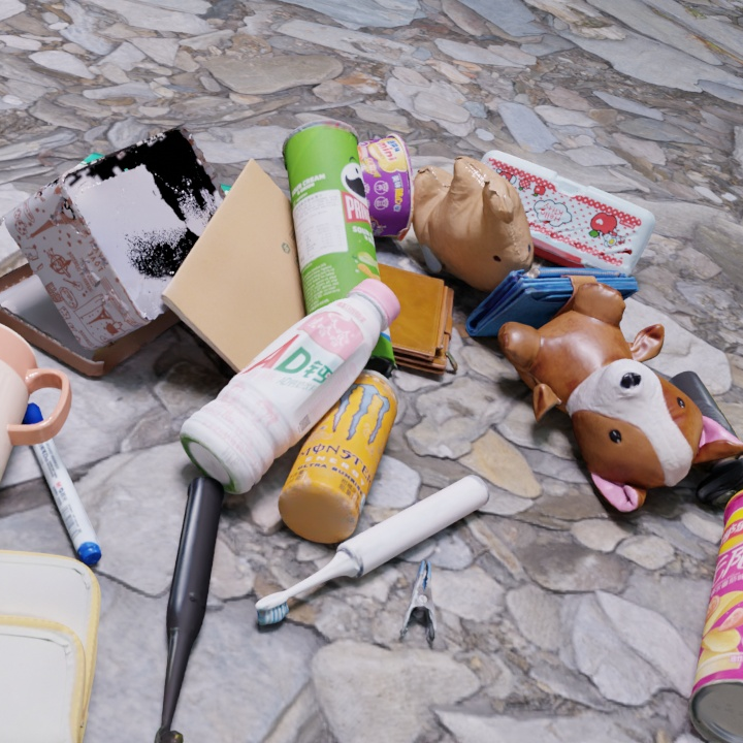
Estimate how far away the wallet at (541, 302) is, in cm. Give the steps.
Endpoints: (466, 321), (638, 286)
Actual size ~ 16.7 cm
Size in the image = sqrt((638 - 466)**2 + (321 - 286)**2) = 176 px
Focal length ~ 950 px
Distance = focal length * actual size / size in the image = 950 * 16.7 / 176 = 90.1 cm
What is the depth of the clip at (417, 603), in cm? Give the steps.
Endpoints: (420, 561), (404, 636)
Actual size ~ 5.2 cm
Size in the image = sqrt((420 - 404)**2 + (636 - 561)**2) = 77 px
Distance = focal length * actual size / size in the image = 950 * 5.2 / 77 = 64.2 cm
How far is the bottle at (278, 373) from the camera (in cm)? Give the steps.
Endpoints: (389, 287), (203, 473)
Actual size ~ 19.7 cm
Size in the image = sqrt((389 - 203)**2 + (473 - 287)**2) = 263 px
Distance = focal length * actual size / size in the image = 950 * 19.7 / 263 = 71.2 cm
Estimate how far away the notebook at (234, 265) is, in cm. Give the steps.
Endpoints: (285, 192), (170, 310)
Actual size ~ 14.1 cm
Size in the image = sqrt((285 - 170)**2 + (310 - 192)**2) = 165 px
Distance = focal length * actual size / size in the image = 950 * 14.1 / 165 = 81.2 cm
